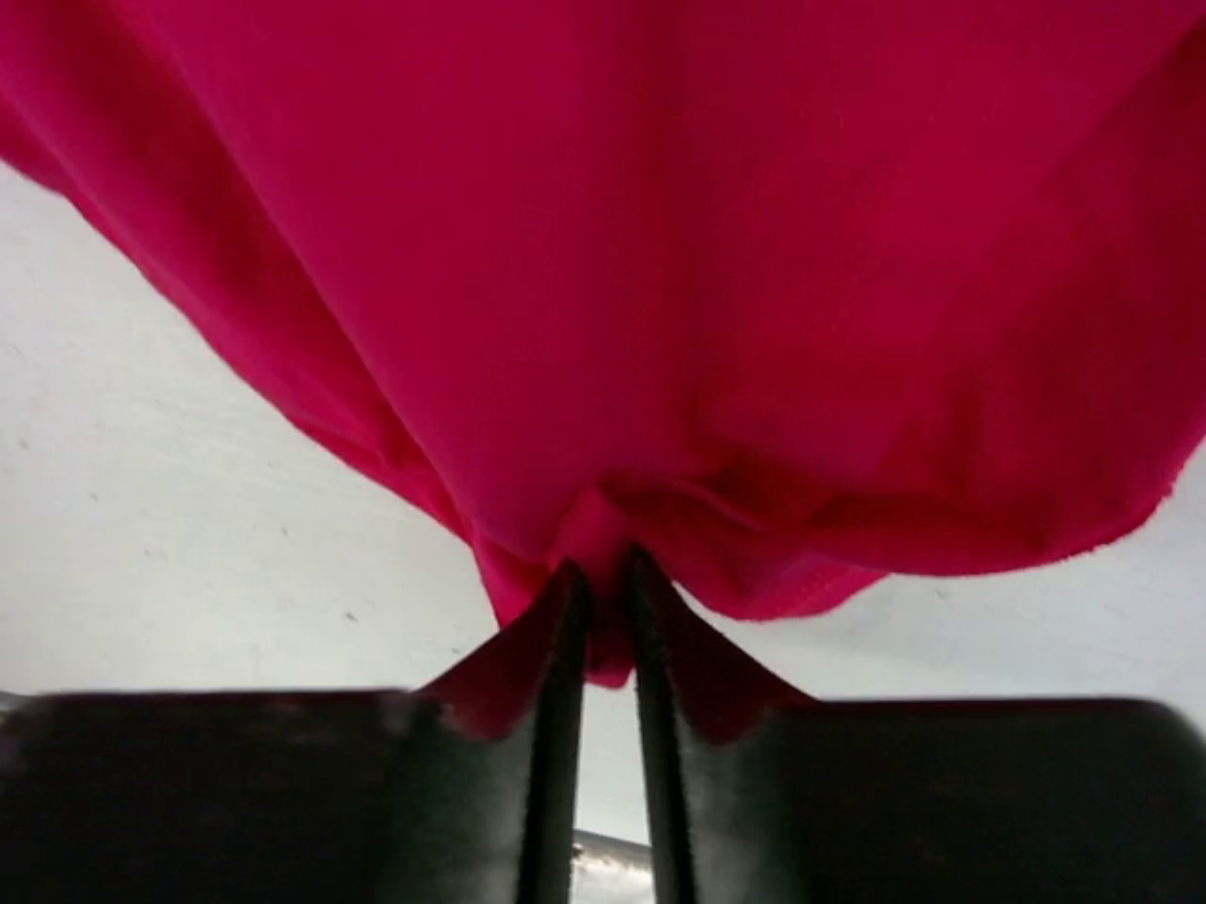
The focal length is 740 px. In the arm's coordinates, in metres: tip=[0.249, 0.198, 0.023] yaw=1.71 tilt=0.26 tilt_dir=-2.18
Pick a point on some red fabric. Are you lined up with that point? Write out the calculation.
Red fabric: pixel (805, 300)
Where the gripper would land: (611, 552)
Error right in the picture ~ 0.030 m
Error up in the picture ~ 0.056 m
Picture right, in the arm's axes = (cos(yaw), sin(yaw)) = (cos(1.71), sin(1.71)) = (-0.139, 0.990)
Picture up, in the arm's axes = (-sin(yaw), cos(yaw)) = (-0.990, -0.139)
Move = error right * picture right + error up * picture up = 0.030 * (-0.139, 0.990) + 0.056 * (-0.990, -0.139) = (-0.060, 0.022) m
Goal = tip + move = (0.249, 0.198) + (-0.060, 0.022) = (0.189, 0.220) m
Length of the move = sqrt((-0.060)**2 + 0.022**2) = 0.064 m
Lined up (within 0.02 m)? 0.064 >= 0.02, so no
